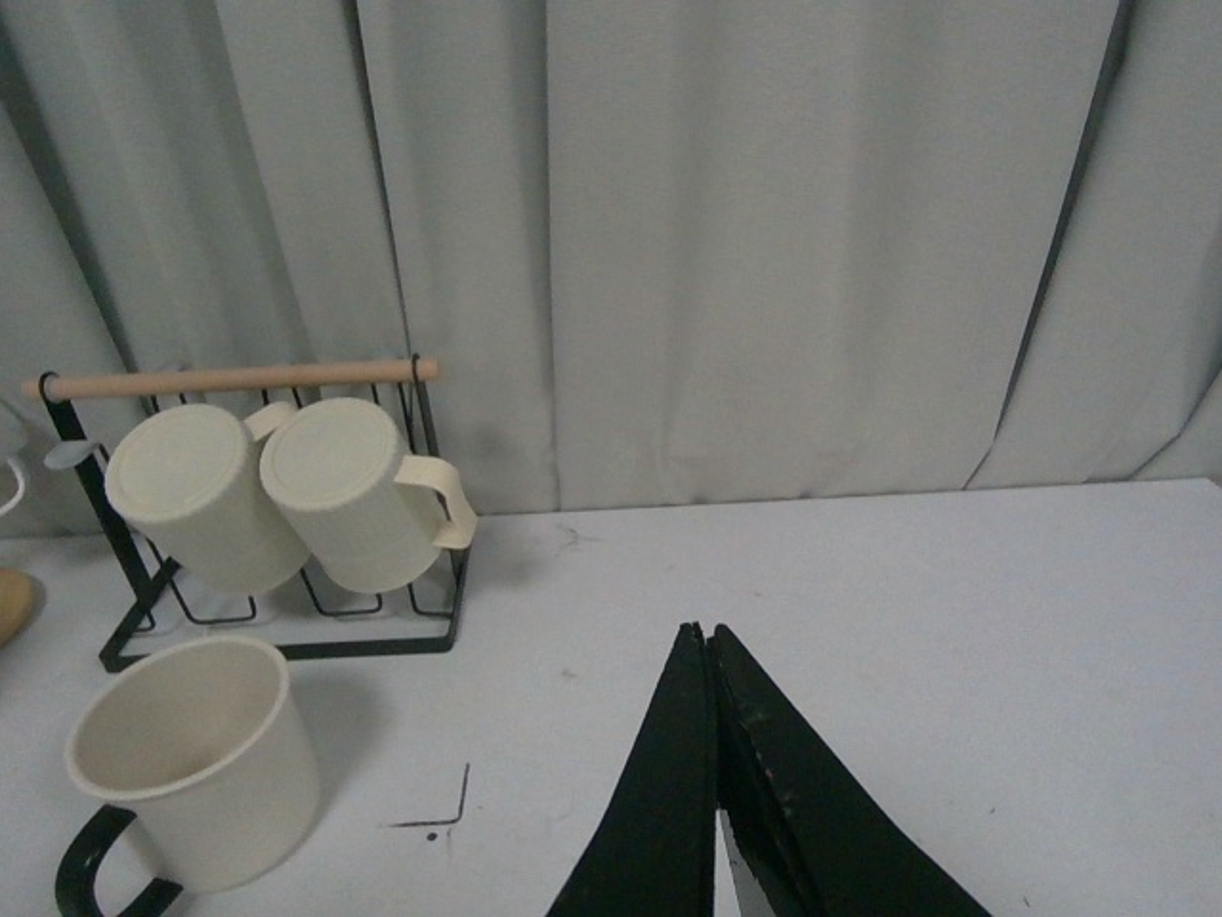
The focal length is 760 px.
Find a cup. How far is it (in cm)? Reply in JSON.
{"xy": [340, 476], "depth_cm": 39.8}
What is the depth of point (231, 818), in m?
0.336
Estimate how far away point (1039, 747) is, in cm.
42.4
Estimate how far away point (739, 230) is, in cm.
47.3
